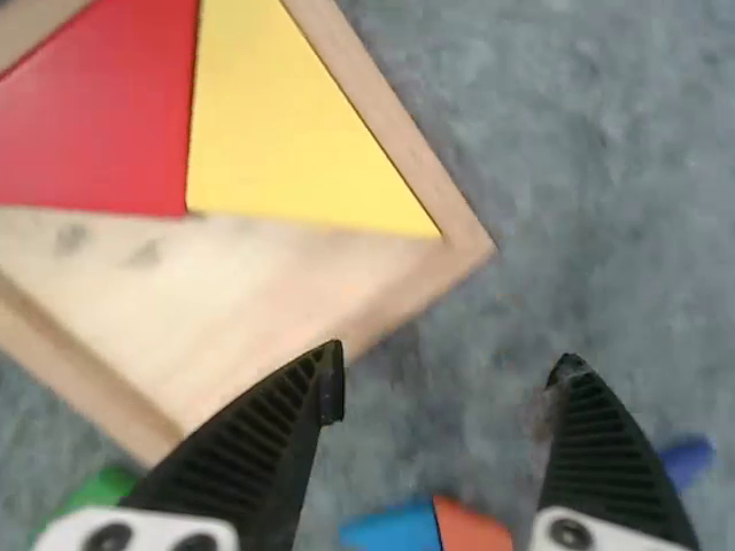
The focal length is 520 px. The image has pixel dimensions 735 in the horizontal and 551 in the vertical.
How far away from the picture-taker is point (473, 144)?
0.150 metres

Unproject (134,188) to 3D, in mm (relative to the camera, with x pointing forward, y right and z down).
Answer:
(126, -60, -21)

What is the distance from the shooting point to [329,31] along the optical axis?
0.129 metres

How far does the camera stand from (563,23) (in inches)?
5.68

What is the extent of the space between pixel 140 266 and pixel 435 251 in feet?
0.271

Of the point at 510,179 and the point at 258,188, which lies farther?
the point at 510,179

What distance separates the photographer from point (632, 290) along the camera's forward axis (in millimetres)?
174

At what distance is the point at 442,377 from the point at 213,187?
92mm

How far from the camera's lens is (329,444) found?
170mm

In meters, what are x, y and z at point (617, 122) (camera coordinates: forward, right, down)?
(0.156, 0.071, -0.046)

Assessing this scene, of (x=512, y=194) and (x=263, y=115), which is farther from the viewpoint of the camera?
(x=512, y=194)

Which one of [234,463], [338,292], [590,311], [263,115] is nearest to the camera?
[234,463]

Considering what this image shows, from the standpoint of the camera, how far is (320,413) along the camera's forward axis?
11.7cm

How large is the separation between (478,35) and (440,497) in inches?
5.87

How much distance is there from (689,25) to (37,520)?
247mm

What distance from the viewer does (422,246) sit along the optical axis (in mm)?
153

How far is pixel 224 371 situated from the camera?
0.155 m

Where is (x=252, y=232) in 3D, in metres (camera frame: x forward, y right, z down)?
(0.143, -0.035, -0.012)

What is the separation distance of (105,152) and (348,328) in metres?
0.078

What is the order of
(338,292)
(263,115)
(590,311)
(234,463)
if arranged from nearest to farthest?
(234,463), (263,115), (338,292), (590,311)

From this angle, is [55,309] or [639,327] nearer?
[55,309]

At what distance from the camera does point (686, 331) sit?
18.3 cm

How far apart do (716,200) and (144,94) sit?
173 millimetres
